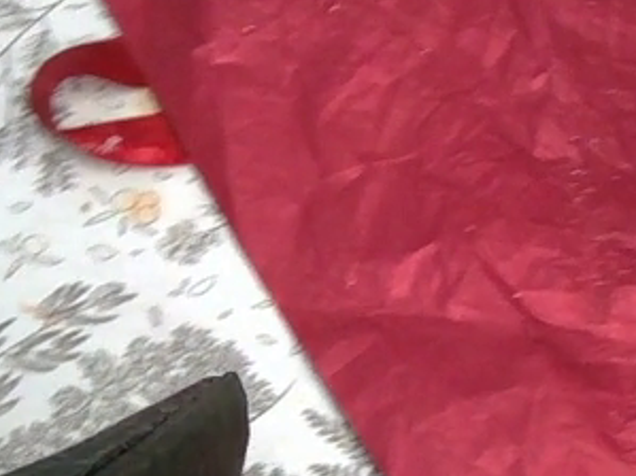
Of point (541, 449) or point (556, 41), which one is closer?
point (541, 449)

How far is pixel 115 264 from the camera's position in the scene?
369 mm

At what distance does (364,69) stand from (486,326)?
4.83 inches

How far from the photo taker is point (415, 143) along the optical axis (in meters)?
0.40

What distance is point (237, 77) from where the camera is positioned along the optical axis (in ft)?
1.29

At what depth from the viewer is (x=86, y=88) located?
39.1 centimetres

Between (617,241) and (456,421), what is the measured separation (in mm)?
112

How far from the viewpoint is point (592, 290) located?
38.1 cm

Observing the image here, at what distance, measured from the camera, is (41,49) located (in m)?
0.40

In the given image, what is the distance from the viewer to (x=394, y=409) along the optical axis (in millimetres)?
356

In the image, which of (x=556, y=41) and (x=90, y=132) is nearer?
(x=90, y=132)

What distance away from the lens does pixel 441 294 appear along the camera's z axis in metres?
0.37

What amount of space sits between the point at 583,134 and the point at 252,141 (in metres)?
0.15

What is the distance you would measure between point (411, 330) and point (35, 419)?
0.14m

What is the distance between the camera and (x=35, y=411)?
0.35 metres

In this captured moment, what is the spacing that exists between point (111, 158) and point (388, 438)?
15.2cm

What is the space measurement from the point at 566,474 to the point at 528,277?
3.32 inches

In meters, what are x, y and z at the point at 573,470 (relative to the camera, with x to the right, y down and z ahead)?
(0.102, 0.094, 0.352)

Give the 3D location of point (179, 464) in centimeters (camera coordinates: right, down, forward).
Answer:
(-1.7, 3.0, 12.6)

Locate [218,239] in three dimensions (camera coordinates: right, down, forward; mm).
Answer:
(-37, 1, 376)
